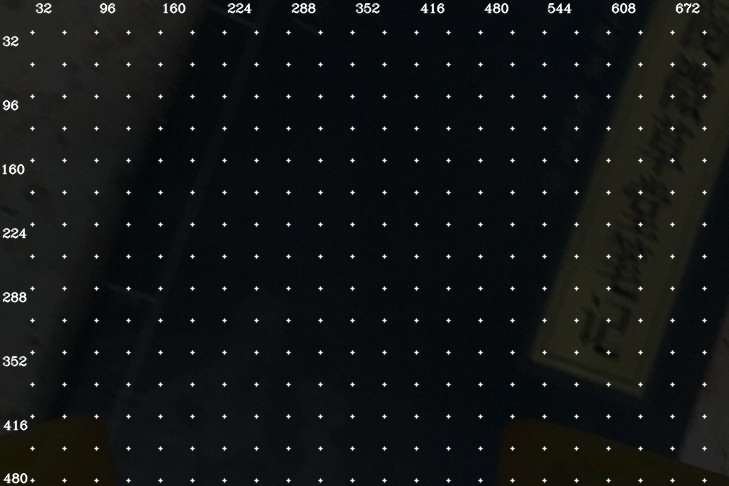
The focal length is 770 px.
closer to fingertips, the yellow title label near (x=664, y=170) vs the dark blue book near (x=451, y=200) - the dark blue book
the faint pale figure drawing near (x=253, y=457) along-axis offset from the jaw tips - 32 millimetres
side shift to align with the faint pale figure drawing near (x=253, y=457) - left by 9 millimetres
